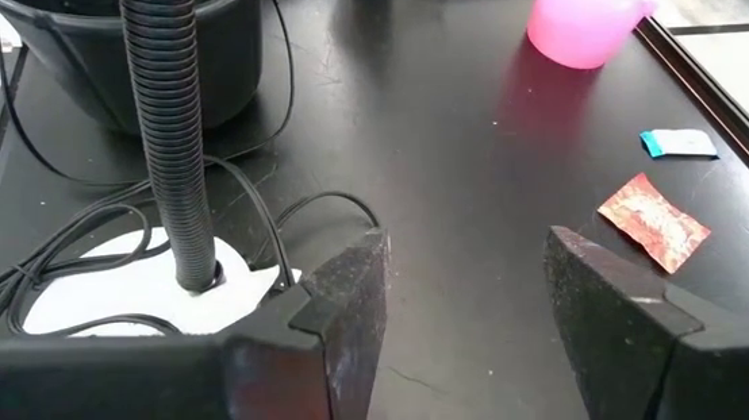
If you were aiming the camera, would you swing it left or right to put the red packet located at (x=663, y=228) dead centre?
Right
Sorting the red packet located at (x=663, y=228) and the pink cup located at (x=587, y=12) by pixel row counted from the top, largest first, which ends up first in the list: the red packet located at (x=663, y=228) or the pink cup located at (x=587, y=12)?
The red packet
